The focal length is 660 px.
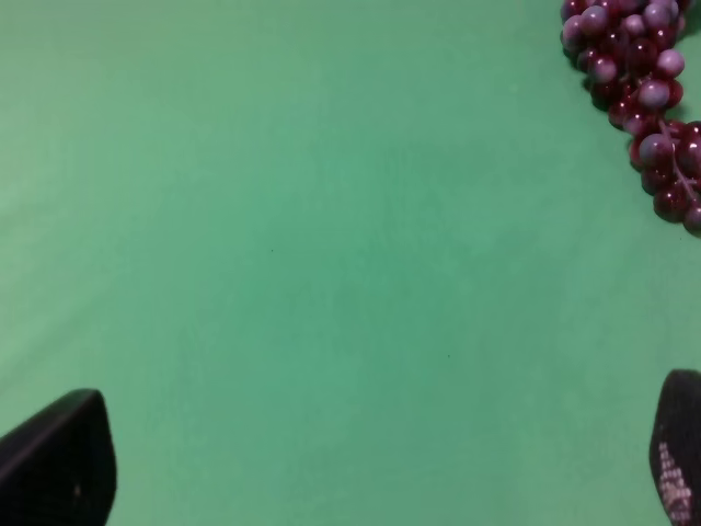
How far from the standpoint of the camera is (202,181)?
1.390 feet

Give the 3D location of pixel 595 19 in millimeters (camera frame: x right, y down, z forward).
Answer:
(157, -153, 428)

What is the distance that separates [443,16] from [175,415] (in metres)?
0.342

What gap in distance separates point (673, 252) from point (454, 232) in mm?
128

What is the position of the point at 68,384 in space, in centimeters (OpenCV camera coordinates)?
(-14.9, 6.6, 35.6)

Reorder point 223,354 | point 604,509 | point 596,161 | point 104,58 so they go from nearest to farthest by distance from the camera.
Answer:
point 604,509 → point 223,354 → point 596,161 → point 104,58

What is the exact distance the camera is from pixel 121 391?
1.163ft

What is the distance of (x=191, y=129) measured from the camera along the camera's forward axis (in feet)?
1.460

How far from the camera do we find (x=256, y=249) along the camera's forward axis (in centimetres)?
39.9

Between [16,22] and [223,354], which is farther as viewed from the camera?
[16,22]

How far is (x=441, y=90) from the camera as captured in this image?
462 mm

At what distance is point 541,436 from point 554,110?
225 millimetres

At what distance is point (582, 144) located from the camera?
17.26 inches

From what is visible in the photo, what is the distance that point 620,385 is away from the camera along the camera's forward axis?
0.356 m

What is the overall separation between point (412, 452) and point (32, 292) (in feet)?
0.760

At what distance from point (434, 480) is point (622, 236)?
0.615 feet

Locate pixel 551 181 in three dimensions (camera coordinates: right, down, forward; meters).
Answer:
(0.128, -0.049, 0.423)

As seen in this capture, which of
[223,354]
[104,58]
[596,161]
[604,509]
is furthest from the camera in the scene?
[104,58]

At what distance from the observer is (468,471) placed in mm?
334

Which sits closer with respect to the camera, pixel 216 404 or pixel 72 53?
pixel 216 404

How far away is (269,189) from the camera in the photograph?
1.380 ft

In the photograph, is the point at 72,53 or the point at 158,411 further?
the point at 72,53

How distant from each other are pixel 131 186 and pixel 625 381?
311 mm
